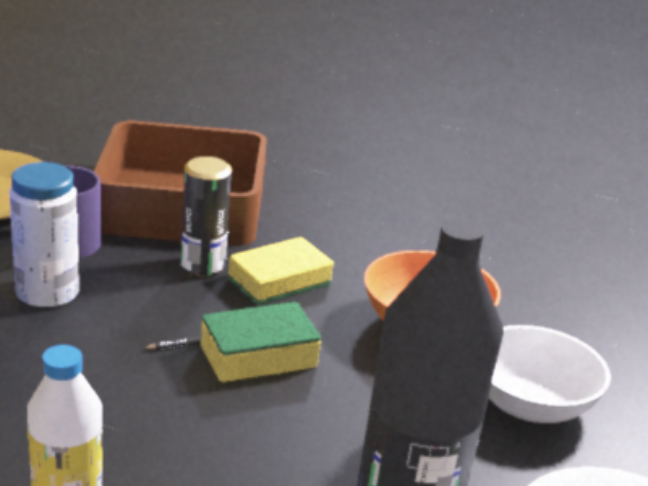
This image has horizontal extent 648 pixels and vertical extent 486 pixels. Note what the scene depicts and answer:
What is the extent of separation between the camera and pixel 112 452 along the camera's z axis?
99.3 cm

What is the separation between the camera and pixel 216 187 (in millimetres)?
1225

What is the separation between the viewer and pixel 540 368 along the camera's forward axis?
1.167 meters

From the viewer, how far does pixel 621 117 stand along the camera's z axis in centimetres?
184.8

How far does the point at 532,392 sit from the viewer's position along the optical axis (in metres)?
1.142

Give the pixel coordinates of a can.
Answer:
(204, 216)

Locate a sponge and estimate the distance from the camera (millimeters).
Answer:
(260, 341), 1109 millimeters

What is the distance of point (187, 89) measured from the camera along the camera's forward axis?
1784 millimetres

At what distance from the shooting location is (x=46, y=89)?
1.732m

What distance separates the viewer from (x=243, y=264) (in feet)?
4.118

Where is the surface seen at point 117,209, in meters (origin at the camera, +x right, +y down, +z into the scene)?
(-0.254, -0.041, 1.333)
